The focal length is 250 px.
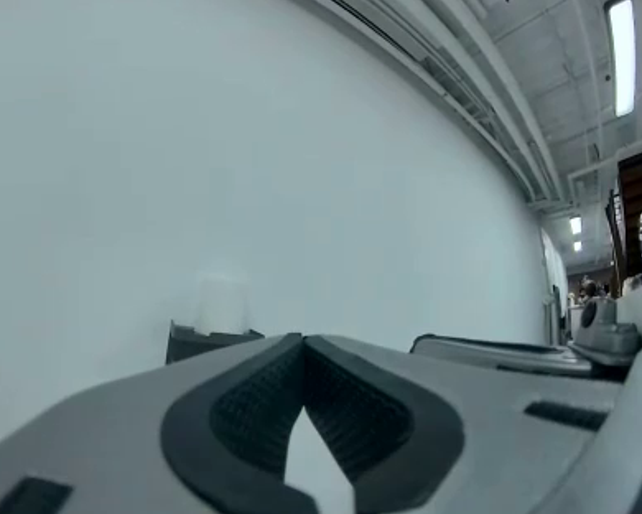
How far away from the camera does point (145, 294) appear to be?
43.8 cm

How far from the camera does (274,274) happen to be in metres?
0.609

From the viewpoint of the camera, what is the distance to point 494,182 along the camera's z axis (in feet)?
6.254

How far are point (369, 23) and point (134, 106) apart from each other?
1417 mm

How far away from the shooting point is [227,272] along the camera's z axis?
1.781 feet

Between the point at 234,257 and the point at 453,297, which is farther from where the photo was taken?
the point at 453,297

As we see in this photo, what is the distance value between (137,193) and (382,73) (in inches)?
52.48

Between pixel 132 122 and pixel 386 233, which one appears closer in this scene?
pixel 132 122

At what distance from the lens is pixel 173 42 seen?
0.494 meters

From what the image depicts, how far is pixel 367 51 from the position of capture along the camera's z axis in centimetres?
108.4

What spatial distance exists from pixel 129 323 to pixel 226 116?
0.563 meters

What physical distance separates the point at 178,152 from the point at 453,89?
1.981 metres

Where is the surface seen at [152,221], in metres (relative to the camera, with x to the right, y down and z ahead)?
(-0.358, -0.066, 0.457)

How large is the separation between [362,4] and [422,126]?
781 mm

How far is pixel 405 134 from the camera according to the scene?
1111mm

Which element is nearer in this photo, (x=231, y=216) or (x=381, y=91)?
(x=231, y=216)

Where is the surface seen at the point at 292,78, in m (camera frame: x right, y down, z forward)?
(-0.097, -0.631, 0.737)

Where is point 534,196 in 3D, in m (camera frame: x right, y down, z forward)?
(2.783, -0.678, 2.638)

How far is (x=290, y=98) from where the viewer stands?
71.9 centimetres

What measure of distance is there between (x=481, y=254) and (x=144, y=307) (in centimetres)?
166.8

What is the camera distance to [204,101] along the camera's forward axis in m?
0.545
